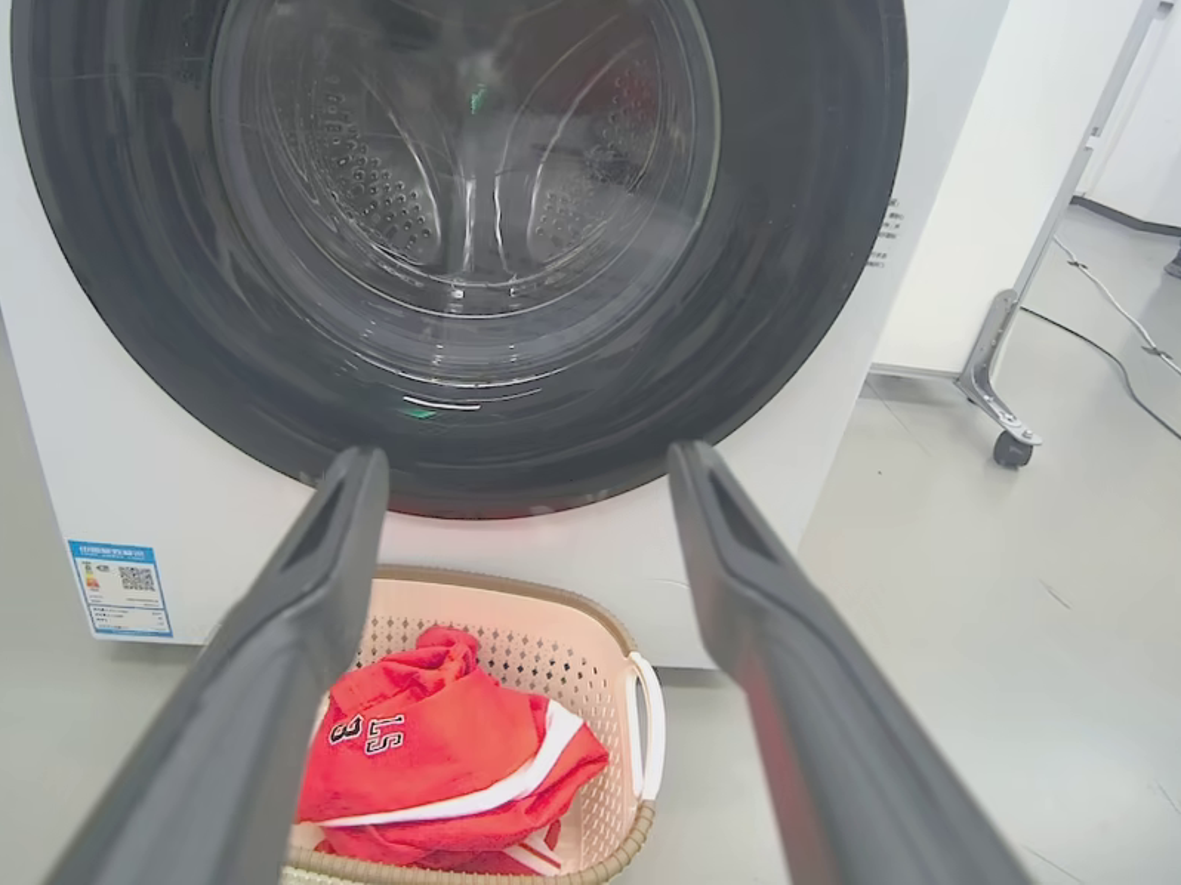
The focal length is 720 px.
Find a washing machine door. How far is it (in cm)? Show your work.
Position in the image: (129, 190)
Edges: (31, 168), (894, 168)
Size in pixels = 894 − 31 = 863 px
Actual size ≈ 48.6 cm
Depth = focal length × actual size / size in pixels = 720 × 48.6 / 863 = 40.5 cm
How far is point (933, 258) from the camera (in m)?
1.098
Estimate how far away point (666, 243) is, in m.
0.454
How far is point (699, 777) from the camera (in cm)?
59.3
